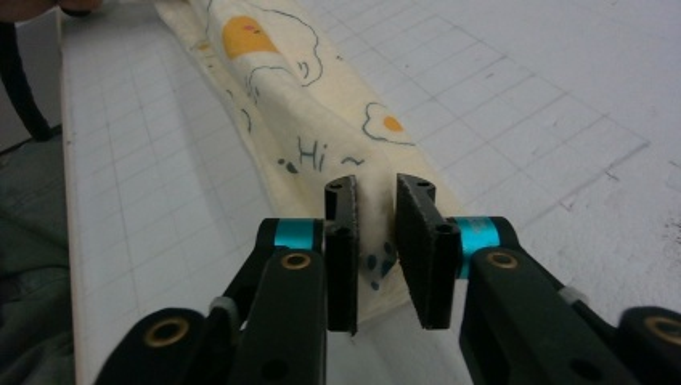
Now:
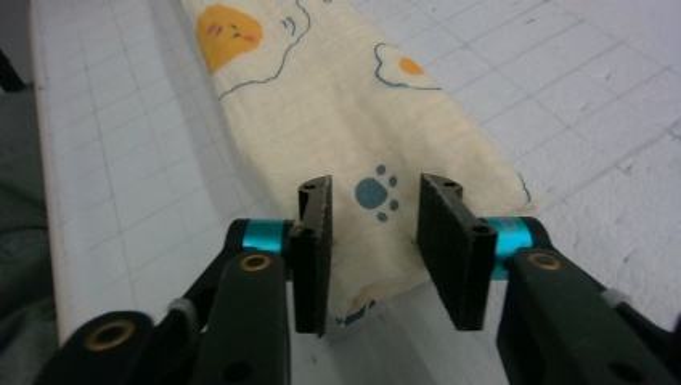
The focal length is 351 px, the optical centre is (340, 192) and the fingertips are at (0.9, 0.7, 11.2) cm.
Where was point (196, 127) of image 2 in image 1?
[202, 174]
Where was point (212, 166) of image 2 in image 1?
[213, 208]
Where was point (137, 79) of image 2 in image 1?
[150, 133]
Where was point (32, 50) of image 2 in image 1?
[63, 109]
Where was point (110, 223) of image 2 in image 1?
[123, 262]
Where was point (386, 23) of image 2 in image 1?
[366, 79]
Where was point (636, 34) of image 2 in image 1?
[580, 86]
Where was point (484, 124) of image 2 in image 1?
[447, 168]
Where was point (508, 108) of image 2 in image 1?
[468, 153]
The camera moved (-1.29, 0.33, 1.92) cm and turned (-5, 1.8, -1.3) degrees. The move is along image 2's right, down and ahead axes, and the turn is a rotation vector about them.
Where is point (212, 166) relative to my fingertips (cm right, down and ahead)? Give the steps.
Same point in image 1: (213, 208)
Lens distortion: small
Corrected for the turn = (213, 208) rotated by (5, -1.8, 1.3) degrees = (200, 174)
Disparity in x = 200 − 212 = -12 px
Pixels from centre = 200 − 340 = -140 px
Depth = (focal length × move right − pixels from centre × move ahead) / disparity = (351 × (-1.29) − (-140) × 1.92) / (-12) = (-452.79 − (-268.8)) / (-12) = -183.99 / (-12) = 15.3 cm
Right of the camera = (x − centre x) × depth / focal length = (212 − 340) × 15.3 / 351 = -5.6 cm
Down from the camera = (y − centre y) × depth / focal length = (166 − 192) × 15.3 / 351 = -1.1 cm
Offset = (right, down, depth) − fingertips = (-5.6, -1.1, 15.3) − (0.9, 0.7, 11.2) = (-6.5, -1.8, 4.1) cm
Between the fingers? no
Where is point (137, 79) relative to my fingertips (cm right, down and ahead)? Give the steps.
Same point in image 1: (150, 133)
Lens distortion: small
Corrected for the turn = (150, 133) rotated by (5, -1.8, 1.3) degrees = (133, 95)
Disparity in y = 95 − 79 = 16 px
Pixels from centre = 95 − 192 = -97 px
Depth = (focal length × move down − pixels from centre × move ahead) / disparity = (351 × 0.33 − (-97) × 1.92) / 16 = (115.83 − (-186.24)) / 16 = 302.07 / 16 = 18.9 cm
Right of the camera = (x − centre x) × depth / focal length = (137 − 340) × 18.9 / 351 = -10.9 cm
Down from the camera = (y − centre y) × depth / focal length = (79 − 192) × 18.9 / 351 = -6.1 cm
Offset = (right, down, depth) − fingertips = (-10.9, -6.1, 18.9) − (0.9, 0.7, 11.2) = (-11.8, -6.8, 7.7) cm
Between the fingers? no
